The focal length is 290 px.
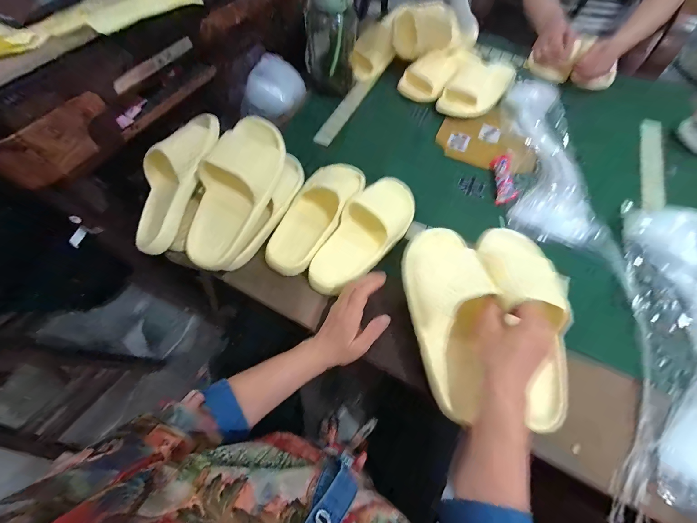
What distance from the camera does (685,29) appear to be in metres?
0.877

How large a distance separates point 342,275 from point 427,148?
1.449 feet

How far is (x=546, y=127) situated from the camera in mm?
662

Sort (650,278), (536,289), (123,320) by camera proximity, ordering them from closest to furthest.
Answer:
(536,289) < (650,278) < (123,320)

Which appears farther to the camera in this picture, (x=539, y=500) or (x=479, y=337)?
(x=539, y=500)

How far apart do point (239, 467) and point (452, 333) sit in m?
0.289

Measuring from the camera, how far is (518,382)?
332 mm

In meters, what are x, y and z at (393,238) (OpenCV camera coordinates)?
(0.076, -0.038, 0.496)

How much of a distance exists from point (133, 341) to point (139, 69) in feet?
2.864

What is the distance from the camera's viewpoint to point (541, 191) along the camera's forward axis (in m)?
0.568

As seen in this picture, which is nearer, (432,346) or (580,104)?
(432,346)

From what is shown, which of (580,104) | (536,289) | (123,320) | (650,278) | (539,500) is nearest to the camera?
(536,289)

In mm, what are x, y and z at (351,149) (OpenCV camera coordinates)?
(8, -269, 707)

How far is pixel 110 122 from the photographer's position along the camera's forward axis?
1.416 ft

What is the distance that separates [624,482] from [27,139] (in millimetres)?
830

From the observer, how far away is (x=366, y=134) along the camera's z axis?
0.709 m

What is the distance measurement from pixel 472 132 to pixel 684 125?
1.563 ft

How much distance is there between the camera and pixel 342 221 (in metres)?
0.508

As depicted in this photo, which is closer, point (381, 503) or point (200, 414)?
point (381, 503)

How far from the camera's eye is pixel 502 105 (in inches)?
27.89

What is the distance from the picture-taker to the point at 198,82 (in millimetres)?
536

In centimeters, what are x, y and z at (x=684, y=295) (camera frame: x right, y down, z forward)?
(50.9, 5.2, 44.5)

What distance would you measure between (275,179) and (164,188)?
18.6 centimetres
